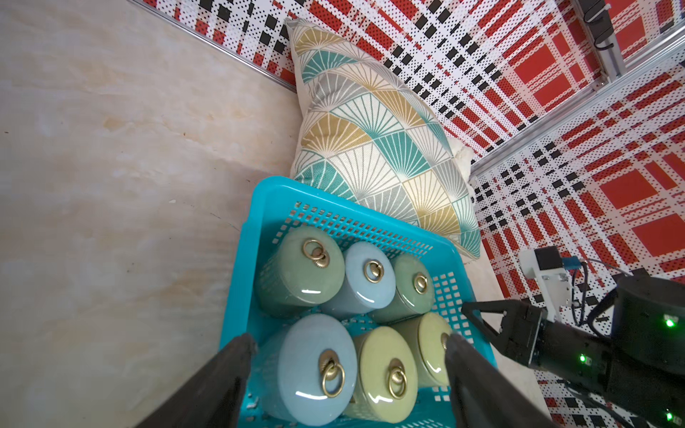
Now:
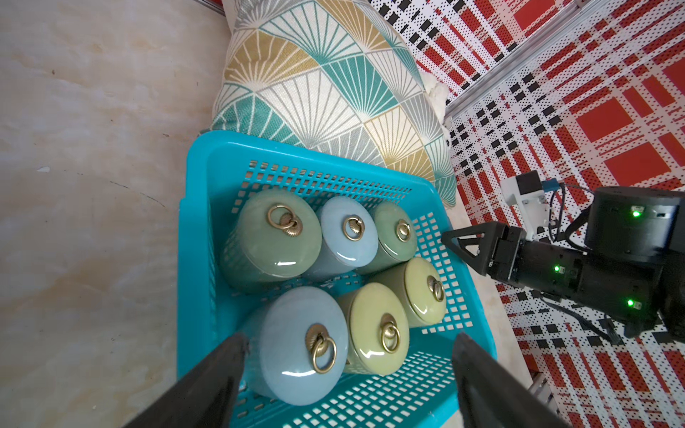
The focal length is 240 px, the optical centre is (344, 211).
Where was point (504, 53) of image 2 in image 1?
[526, 124]
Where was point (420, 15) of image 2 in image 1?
[449, 92]
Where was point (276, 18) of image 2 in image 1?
[342, 105]
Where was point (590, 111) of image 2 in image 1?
[613, 179]
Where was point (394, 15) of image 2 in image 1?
[426, 92]
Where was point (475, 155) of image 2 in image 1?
[500, 212]
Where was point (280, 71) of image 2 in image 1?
[344, 143]
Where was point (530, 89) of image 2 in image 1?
[552, 156]
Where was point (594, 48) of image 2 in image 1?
[612, 125]
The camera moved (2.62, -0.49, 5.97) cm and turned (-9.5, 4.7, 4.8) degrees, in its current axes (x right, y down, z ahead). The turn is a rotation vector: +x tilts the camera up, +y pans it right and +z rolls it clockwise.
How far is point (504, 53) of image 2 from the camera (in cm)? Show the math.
In image 1: (526, 124)
Lens distortion: small, but non-square pixels can throw off triangulation
Depth ≈ 68.3 cm
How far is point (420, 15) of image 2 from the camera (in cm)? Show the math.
In image 1: (449, 92)
Lens distortion: small, but non-square pixels can throw off triangulation
Depth ≈ 55.1 cm
